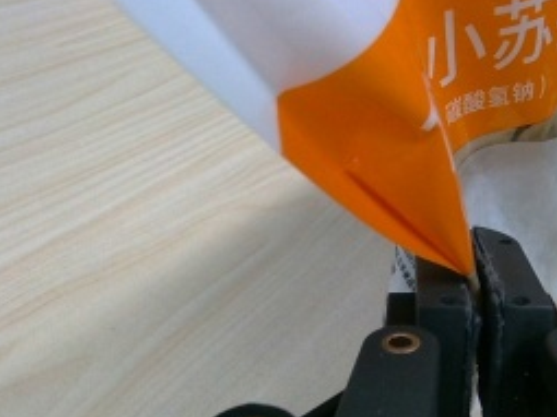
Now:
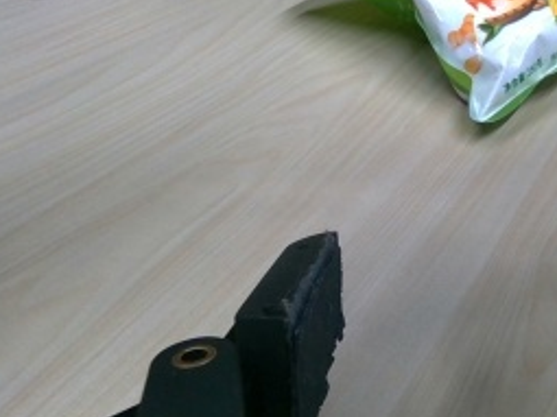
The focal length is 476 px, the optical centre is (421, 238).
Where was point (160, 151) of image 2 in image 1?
[178, 185]
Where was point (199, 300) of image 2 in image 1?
[215, 393]
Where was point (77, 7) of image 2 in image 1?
[97, 0]
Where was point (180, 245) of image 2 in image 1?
[195, 313]
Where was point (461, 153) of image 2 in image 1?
hidden
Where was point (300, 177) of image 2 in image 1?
[342, 235]
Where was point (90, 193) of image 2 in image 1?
[90, 231]
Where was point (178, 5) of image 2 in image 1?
hidden
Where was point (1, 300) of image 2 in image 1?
out of view
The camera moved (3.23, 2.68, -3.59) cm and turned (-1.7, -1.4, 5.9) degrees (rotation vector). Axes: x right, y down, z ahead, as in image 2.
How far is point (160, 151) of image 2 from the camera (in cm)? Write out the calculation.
Same point in image 1: (178, 185)
Lens distortion: small
Without the rotation = (178, 185) rotated by (1.7, 1.4, -5.9) degrees = (187, 196)
Parallax in y = 196 - 151 = 45 px
Pixels from centre = 196 - 238 = -42 px
Depth = (focal length * move down - pixels from centre * move ahead) / parallax = (476 * 2.68 - (-42) * (-3.59)) / 45 = (1275.68 - 150.78) / 45 = 1124.9 / 45 = 25.0 cm
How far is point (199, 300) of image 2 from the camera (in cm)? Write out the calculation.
Same point in image 1: (215, 393)
Lens distortion: small
Without the rotation = (215, 393) rotated by (1.7, 1.4, -5.9) degrees = (246, 395)
Parallax in y = 395 - 300 = 95 px
Pixels from centre = 395 - 238 = 157 px
Depth = (focal length * move down - pixels from centre * move ahead) / parallax = (476 * 2.68 - 157 * (-3.59)) / 95 = (1275.68 - (-563.63)) / 95 = 1839.31 / 95 = 19.4 cm
